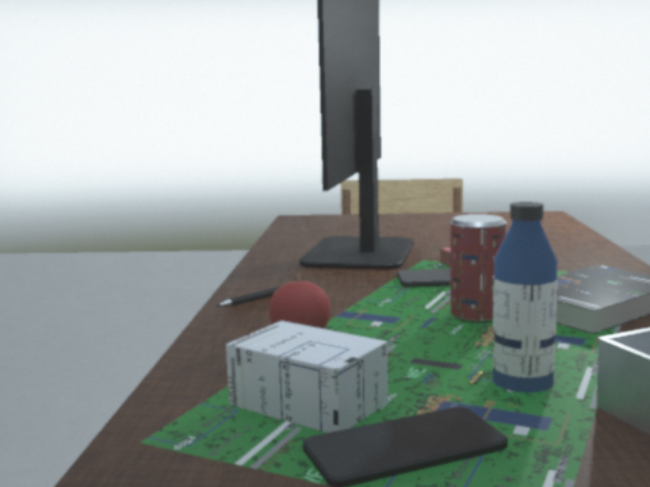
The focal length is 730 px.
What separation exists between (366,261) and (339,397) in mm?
583

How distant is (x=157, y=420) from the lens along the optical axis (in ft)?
2.084

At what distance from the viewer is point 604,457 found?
54.2 cm

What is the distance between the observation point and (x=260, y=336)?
66.6cm

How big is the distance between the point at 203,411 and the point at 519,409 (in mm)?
275

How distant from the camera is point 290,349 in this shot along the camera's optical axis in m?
0.628

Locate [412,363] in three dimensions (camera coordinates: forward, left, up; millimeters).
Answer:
(745, -89, -122)

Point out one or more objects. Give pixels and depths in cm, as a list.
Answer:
- bottle (524, 303): 64.7 cm
- phone (401, 445): 55.5 cm
- book (611, 298): 85.3 cm

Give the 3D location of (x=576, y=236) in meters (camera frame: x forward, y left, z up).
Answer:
(1.363, -0.474, 0.014)

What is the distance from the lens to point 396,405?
64.7cm

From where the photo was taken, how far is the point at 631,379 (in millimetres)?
586

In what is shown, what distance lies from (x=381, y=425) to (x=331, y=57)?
56.9 centimetres

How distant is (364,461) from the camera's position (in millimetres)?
533

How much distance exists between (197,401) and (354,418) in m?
0.155

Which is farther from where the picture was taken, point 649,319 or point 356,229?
point 356,229

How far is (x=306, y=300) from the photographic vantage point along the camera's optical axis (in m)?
0.798
